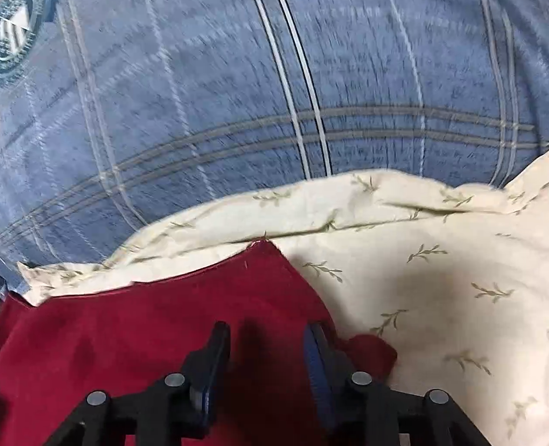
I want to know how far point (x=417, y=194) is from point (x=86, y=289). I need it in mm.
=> Around 291 millimetres, point to point.
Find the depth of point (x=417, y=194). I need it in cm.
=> Roughly 16.4 centimetres.
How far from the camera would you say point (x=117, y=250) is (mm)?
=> I'd estimate 223 millimetres.
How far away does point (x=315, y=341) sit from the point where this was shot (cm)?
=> That's 9.1 centimetres.
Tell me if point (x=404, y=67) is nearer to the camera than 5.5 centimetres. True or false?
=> False
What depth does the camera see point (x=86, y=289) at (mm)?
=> Somewhere near 203 millimetres.
